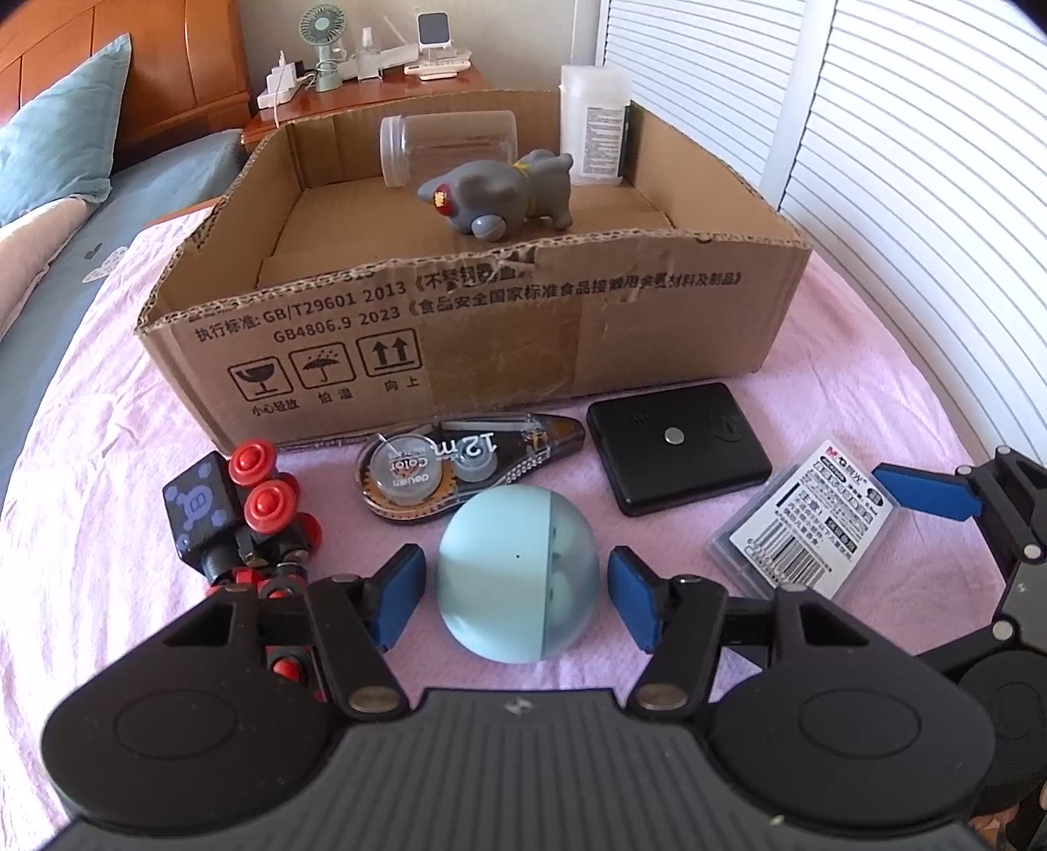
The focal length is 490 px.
can see the correction tape dispenser	Yes
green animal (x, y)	Not found
white bottle (x, y)	column 596, row 131
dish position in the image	Dish not visible
the flat black box camera range (cm)	18.5
the pale blue ball measured width (cm)	4.9
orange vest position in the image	Not in view
